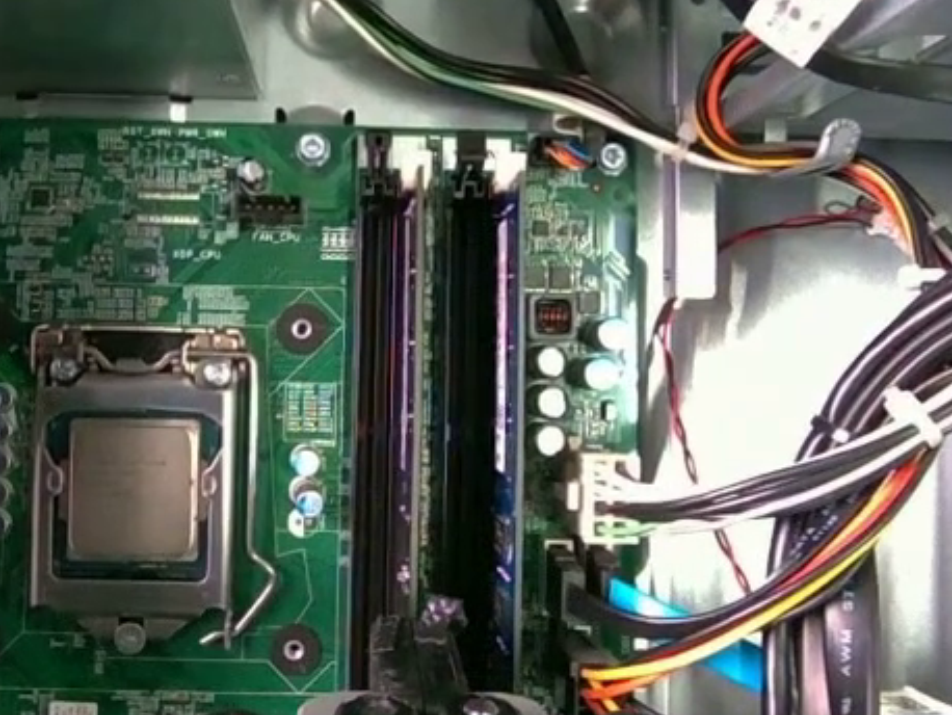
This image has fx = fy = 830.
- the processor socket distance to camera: 19 cm
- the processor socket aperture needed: 3 cm
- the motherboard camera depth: 20 cm
